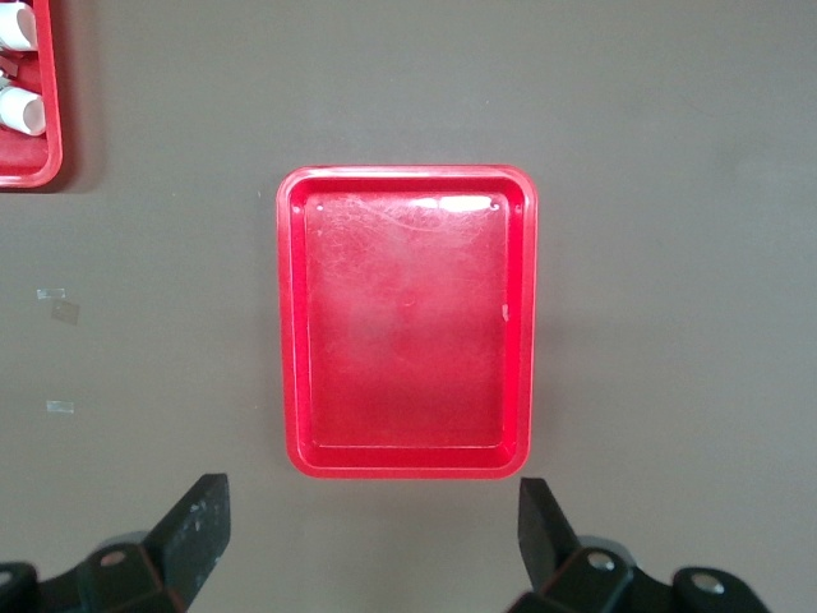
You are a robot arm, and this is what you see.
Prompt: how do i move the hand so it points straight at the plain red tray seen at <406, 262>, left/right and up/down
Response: Right: 0.9 cm; up: 6.6 cm

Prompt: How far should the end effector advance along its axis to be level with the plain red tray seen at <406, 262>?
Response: Around 38.5 cm

